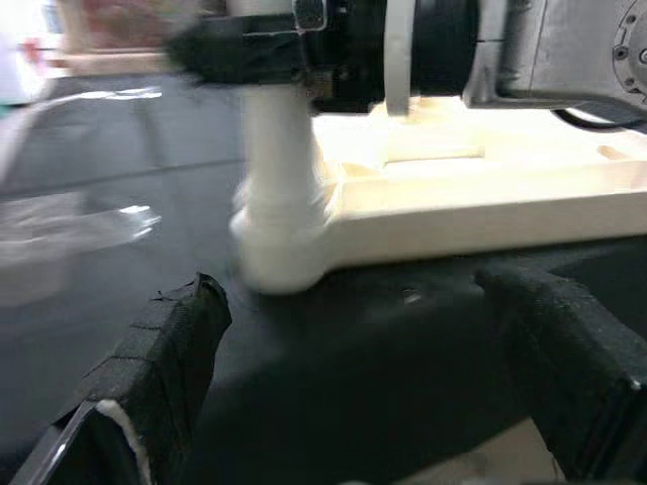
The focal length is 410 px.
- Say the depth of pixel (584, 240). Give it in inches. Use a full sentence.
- Pixel (584, 240) appears at a camera distance of 12.0 inches.
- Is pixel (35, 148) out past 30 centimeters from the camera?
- Yes
